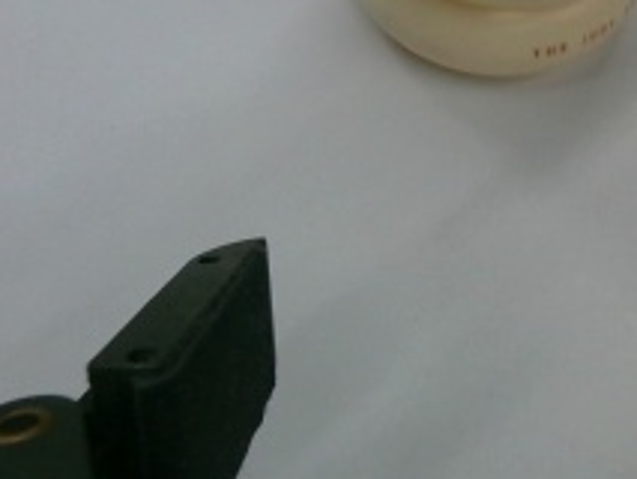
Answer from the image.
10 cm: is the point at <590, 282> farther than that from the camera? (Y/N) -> Y
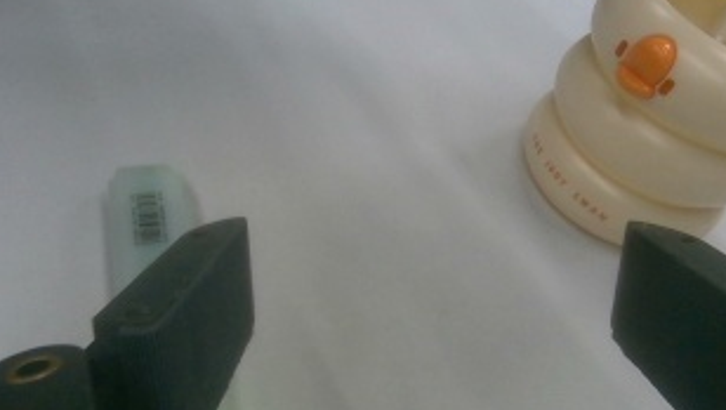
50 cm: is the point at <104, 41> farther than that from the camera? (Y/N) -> N
